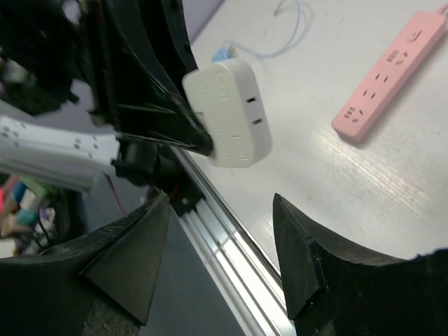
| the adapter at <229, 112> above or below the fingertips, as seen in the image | Above. |
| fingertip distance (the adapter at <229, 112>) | 5.2 cm. |
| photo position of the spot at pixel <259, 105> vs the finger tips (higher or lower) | Higher. |
